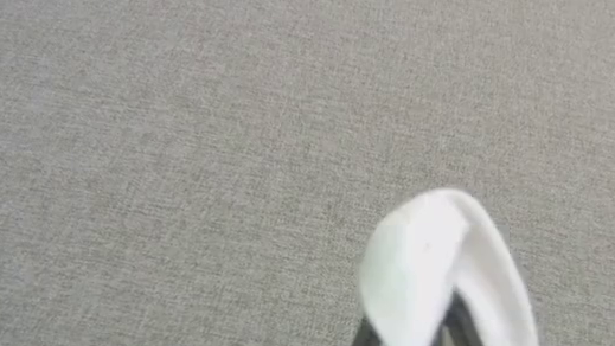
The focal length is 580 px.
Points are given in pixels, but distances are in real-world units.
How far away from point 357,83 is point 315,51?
0.084ft

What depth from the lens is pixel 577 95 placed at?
10.05 inches

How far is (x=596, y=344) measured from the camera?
174 millimetres

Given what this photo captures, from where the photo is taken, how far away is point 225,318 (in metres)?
0.178

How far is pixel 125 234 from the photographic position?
0.644ft

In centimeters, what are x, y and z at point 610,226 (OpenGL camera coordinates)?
(11.3, -1.9, -20.6)

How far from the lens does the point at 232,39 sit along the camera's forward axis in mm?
264

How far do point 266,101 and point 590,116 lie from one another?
5.49 inches

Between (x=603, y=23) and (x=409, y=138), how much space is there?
15.3cm

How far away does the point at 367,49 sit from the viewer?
26.5cm

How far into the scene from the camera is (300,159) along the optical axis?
0.720 feet

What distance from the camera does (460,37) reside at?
276 millimetres

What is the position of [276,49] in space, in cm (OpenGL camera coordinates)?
(-1.2, 5.2, -26.1)

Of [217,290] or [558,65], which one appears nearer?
[217,290]

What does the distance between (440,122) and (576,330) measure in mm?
99

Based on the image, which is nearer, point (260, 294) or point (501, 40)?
point (260, 294)

